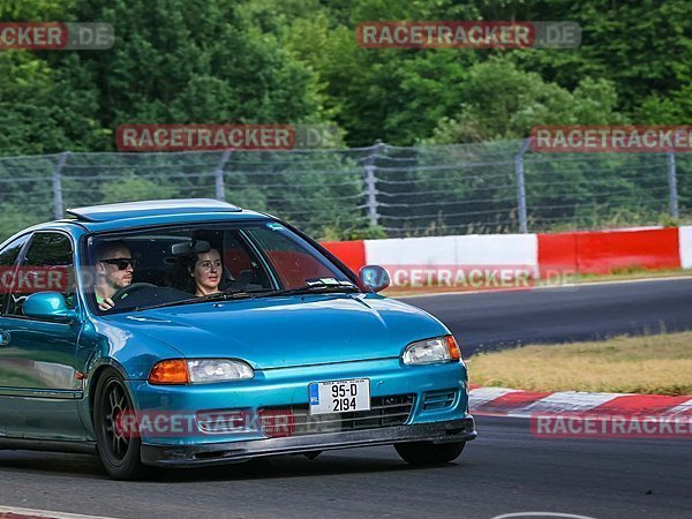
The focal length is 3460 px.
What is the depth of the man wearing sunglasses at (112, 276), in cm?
1950.0
